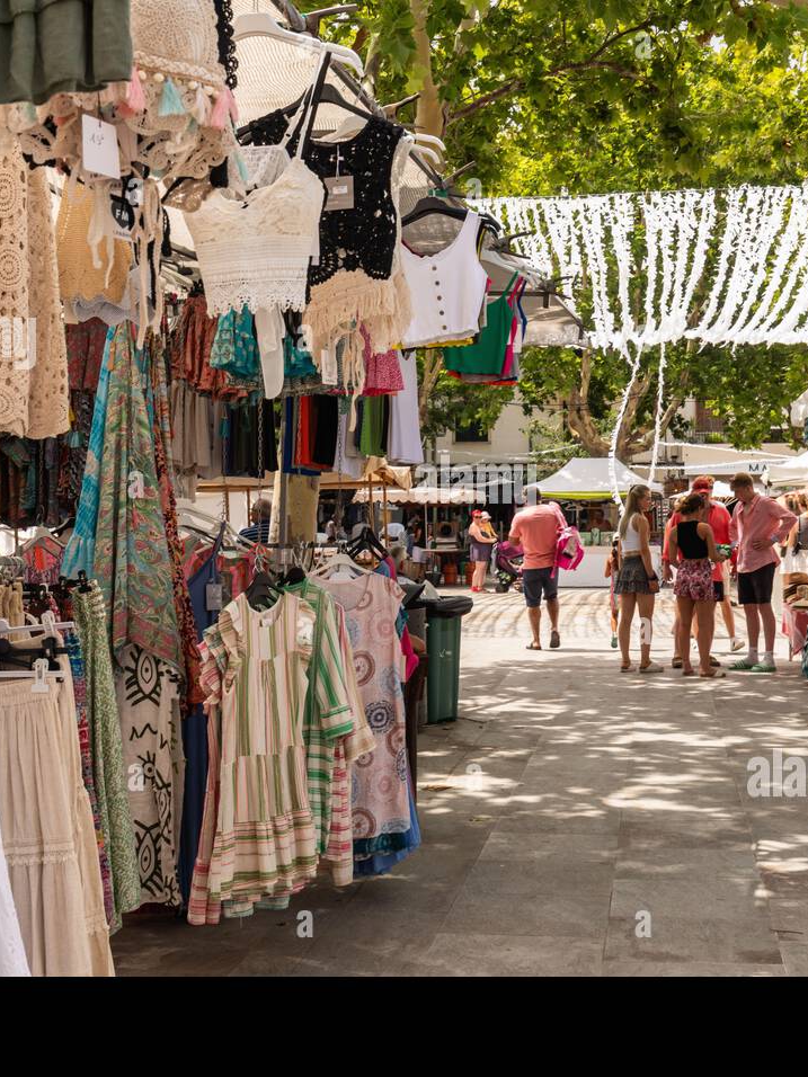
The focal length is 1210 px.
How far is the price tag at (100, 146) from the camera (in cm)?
282.6
